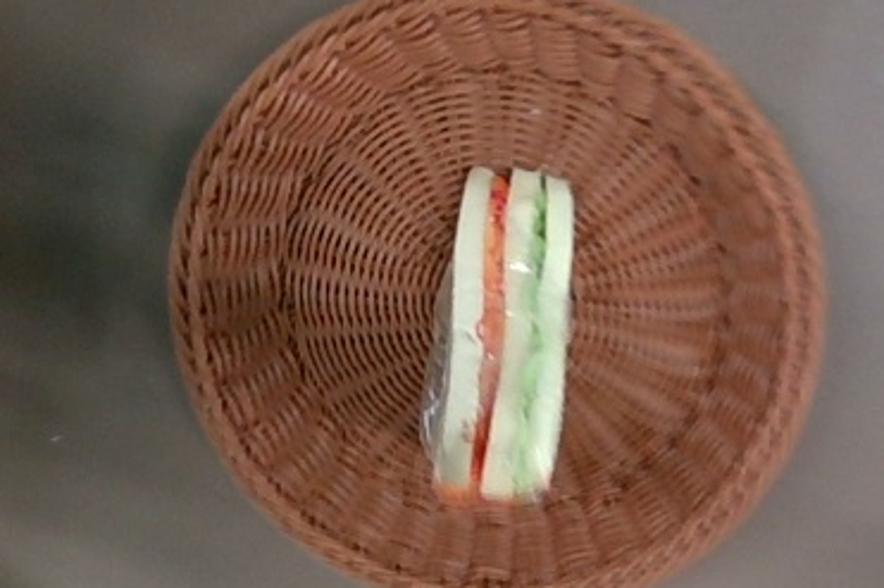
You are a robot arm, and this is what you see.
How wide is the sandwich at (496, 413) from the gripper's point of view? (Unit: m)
0.049 meters
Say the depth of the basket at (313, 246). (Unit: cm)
45.8 centimeters
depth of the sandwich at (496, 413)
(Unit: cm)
38.0 centimeters
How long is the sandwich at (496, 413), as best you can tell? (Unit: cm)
14.3 centimeters
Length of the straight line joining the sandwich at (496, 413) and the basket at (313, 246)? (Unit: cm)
14.7 centimeters
